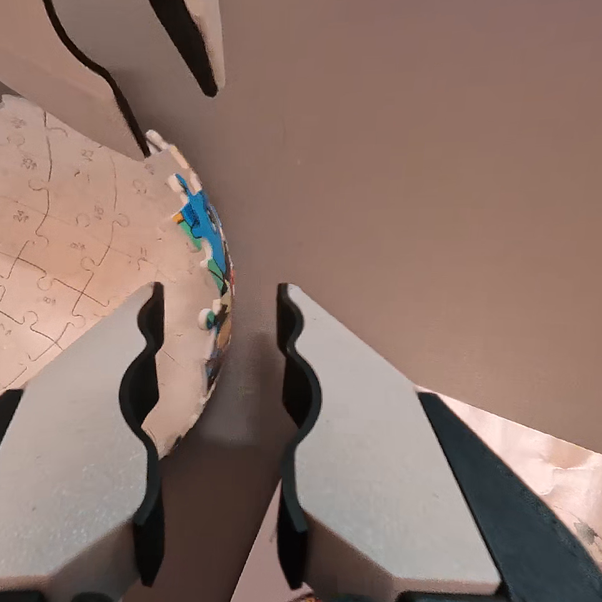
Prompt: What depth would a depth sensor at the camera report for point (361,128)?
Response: ~23.3 cm

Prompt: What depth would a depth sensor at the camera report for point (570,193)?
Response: ~21.9 cm

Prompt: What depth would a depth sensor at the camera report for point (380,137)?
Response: ~23.2 cm

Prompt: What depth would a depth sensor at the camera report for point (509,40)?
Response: ~24.1 cm

